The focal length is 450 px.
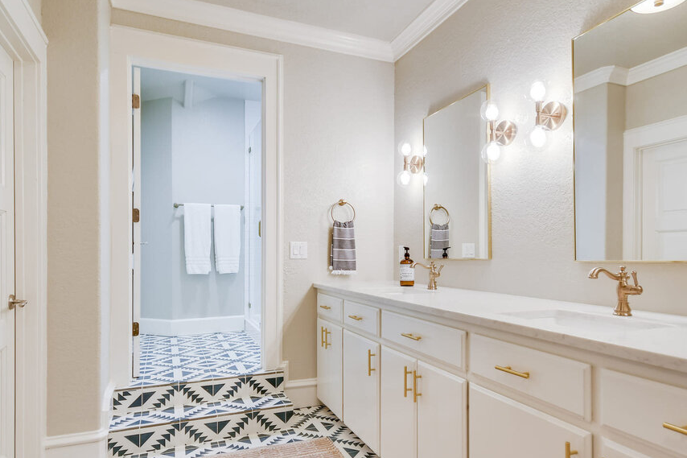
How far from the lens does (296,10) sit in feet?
9.60

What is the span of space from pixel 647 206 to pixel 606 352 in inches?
31.0

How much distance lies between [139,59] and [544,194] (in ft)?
7.98

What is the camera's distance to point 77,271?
2243 mm

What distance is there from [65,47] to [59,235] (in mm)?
903

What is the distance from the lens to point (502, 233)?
7.31ft

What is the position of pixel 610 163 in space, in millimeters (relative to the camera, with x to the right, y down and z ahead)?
(1022, -246, 1678)

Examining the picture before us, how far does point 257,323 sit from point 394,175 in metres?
2.08

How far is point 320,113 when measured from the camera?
10.4ft

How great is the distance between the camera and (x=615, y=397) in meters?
0.98

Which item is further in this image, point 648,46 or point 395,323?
point 395,323

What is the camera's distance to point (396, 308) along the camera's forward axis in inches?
77.2

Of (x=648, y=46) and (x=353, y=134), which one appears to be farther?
(x=353, y=134)

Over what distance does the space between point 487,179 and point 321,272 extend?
1.31 m

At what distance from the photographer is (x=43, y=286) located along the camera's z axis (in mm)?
2149

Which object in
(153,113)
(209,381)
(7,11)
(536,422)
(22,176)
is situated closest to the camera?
(536,422)

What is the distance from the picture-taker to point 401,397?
1.88 m

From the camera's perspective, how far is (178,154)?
488 cm

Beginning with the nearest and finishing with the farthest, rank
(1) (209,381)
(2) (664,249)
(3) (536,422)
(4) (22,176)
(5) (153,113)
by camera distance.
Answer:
(3) (536,422) < (2) (664,249) < (4) (22,176) < (1) (209,381) < (5) (153,113)

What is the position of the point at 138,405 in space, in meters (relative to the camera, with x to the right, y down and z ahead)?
(-1.19, 1.03, 2.62)

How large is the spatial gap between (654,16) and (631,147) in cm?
45

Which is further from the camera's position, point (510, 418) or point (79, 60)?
point (79, 60)

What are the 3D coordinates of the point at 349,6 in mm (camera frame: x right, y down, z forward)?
(46, -1368, 2854)
